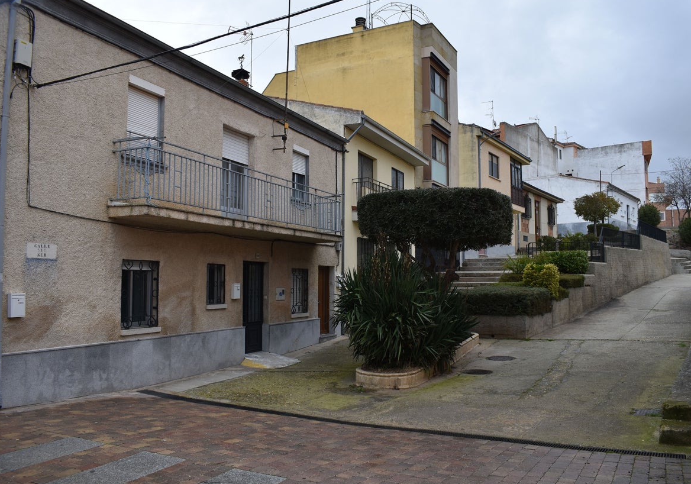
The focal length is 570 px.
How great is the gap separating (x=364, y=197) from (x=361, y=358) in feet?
13.4

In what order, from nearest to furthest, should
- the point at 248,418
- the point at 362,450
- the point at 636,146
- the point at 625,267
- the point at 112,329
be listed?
the point at 362,450 < the point at 248,418 < the point at 112,329 < the point at 625,267 < the point at 636,146

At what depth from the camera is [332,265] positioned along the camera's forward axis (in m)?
16.6

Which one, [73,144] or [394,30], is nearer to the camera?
[73,144]

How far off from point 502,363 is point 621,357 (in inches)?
87.5

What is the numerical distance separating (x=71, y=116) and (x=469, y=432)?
7.44 m

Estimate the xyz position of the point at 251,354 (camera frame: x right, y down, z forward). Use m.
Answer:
(-2.16, 2.57, 13.04)

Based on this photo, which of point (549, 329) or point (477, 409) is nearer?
point (477, 409)

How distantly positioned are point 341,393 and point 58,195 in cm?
540

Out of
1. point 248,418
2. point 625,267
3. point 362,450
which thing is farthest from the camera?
point 625,267

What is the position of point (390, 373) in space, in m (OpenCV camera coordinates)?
(0.77, 2.23, 9.67)

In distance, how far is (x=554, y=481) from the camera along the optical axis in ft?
16.5

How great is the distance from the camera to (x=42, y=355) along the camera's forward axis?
8.26 meters

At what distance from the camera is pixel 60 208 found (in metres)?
8.64

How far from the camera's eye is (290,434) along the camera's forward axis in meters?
6.85

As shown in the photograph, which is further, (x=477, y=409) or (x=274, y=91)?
(x=274, y=91)

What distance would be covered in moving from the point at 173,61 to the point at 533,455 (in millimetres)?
9152

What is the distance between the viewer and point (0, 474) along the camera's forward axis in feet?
16.8

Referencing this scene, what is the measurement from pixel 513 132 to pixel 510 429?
126 feet

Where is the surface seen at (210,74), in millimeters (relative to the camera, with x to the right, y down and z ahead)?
(-2771, -3442, 11744)

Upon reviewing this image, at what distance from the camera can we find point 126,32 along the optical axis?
980cm

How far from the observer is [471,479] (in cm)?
512

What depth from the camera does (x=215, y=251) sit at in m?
12.0
